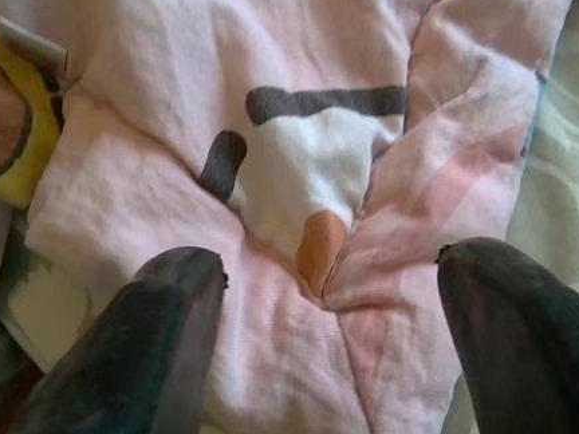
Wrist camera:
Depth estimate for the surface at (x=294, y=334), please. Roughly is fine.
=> 15 cm, roughly.
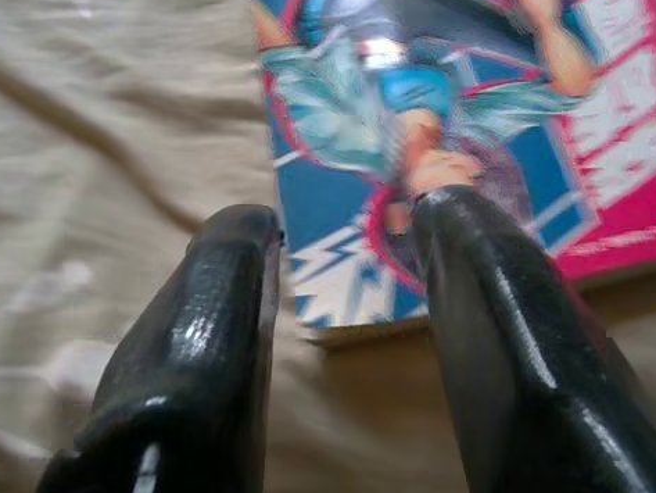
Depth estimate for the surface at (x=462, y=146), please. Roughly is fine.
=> 19 cm, roughly.
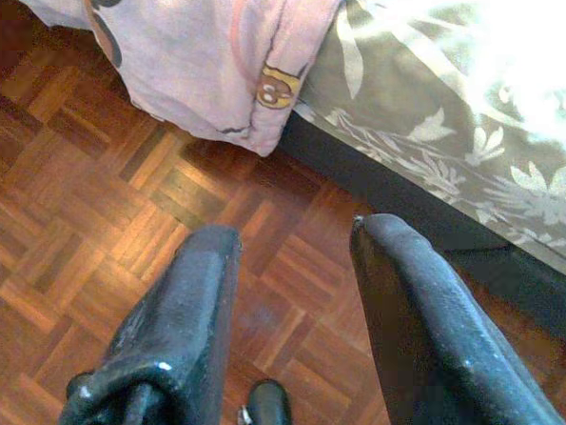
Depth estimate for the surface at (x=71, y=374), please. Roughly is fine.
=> 69 cm, roughly.
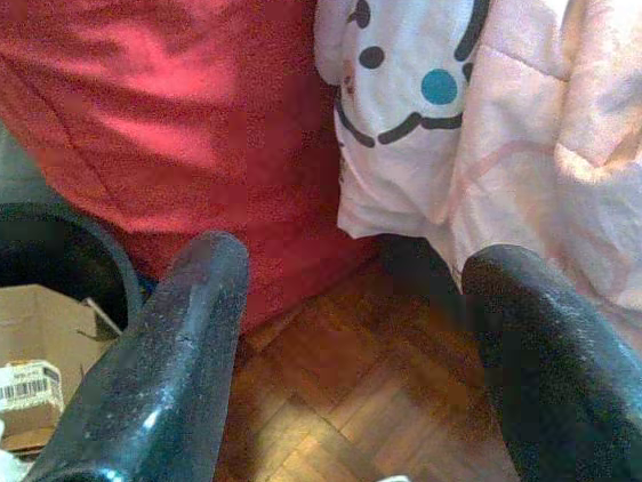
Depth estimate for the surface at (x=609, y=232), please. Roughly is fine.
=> 28 cm, roughly.
